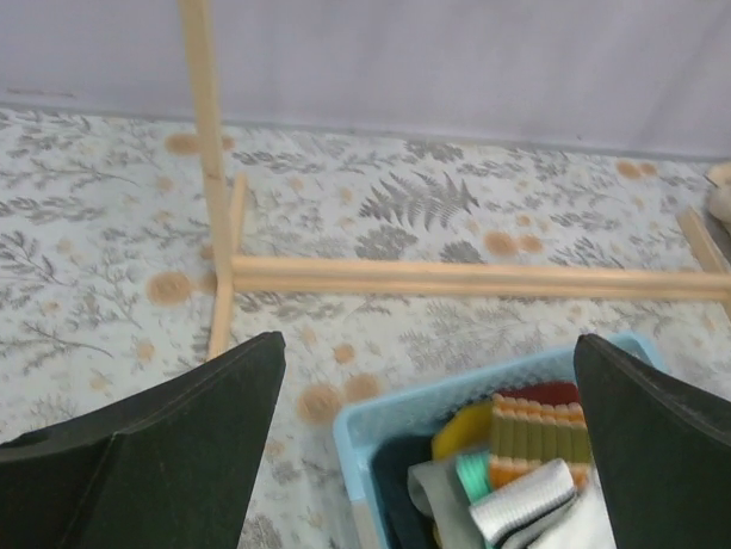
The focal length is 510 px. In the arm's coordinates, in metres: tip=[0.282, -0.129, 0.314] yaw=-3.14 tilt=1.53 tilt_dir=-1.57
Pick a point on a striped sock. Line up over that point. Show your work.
Striped sock: at (540, 438)
Where the gripper would land: (353, 519)
Gap right in the picture ≈ 0.125 m
Gap up in the picture ≈ 0.057 m
Picture right, in the arm's axes = (cos(yaw), sin(yaw)) = (cos(-3.14), sin(-3.14)) = (-1.000, -0.002)
Picture up, in the arm's axes = (-sin(yaw), cos(yaw)) = (0.002, -1.000)
Move = gap right · picture right + gap up · picture up = 0.125 · (-1.000, -0.002) + 0.057 · (0.002, -1.000) = (-0.125, -0.057) m
New position = tip + move = (0.282, -0.129) + (-0.125, -0.057) = (0.157, -0.186) m
Length of the move = √((-0.125)² + (-0.057)²) = 0.137 m
Lined up already (within 0.02 m)? 0.137 ≥ 0.02, so no
